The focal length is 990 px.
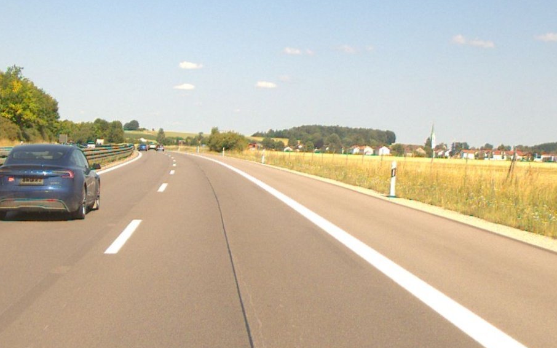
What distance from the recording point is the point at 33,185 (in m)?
16.6

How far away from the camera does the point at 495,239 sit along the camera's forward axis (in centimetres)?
1638

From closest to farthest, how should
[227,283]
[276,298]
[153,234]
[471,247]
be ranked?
1. [276,298]
2. [227,283]
3. [471,247]
4. [153,234]

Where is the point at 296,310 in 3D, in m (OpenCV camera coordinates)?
(0.16, 1.19, 9.11)

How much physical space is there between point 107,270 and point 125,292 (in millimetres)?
1808

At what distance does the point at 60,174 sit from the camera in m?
17.0

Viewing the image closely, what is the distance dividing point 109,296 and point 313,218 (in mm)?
10777

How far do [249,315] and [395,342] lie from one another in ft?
5.17

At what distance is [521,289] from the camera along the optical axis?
10771mm

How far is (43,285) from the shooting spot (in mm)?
10605

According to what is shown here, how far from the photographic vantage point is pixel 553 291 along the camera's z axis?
35.2 ft

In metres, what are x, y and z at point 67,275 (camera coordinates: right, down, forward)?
(-2.44, 1.12, 11.41)

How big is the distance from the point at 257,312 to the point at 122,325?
1326 mm

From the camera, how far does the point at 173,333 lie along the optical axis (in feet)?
26.4

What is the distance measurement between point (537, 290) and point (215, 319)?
3.92 metres

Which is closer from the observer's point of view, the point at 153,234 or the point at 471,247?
the point at 471,247

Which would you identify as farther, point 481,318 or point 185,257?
point 185,257

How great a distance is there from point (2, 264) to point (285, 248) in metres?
4.20

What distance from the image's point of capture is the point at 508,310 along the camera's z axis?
9.42 m

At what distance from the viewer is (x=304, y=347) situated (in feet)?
24.7

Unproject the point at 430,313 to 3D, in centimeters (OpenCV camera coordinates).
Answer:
(139, 121, 923)

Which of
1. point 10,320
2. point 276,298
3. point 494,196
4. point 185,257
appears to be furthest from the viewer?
point 494,196

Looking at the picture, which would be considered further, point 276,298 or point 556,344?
point 276,298
